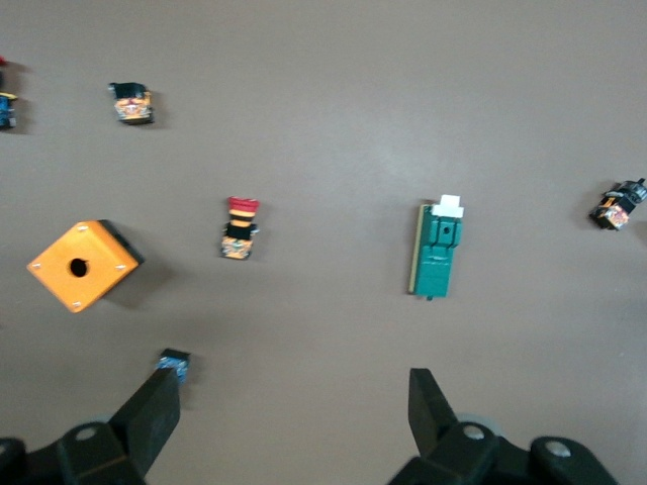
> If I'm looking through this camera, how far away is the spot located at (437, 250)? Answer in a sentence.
I'd estimate 50.6 centimetres.
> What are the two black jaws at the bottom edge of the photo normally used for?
Gripping and picking up objects
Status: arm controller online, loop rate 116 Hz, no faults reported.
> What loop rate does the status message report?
The reported loop rate is 116 Hz.
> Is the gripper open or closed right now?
The gripper is open.
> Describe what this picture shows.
A gripper's black fingers reach over a plain grey surface with an orange block that has a dark round hole, a teal part with a white end, and several small multicoloured parts scattered around.
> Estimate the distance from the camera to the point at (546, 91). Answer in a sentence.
The camera is 53.0 centimetres from the point at (546, 91).
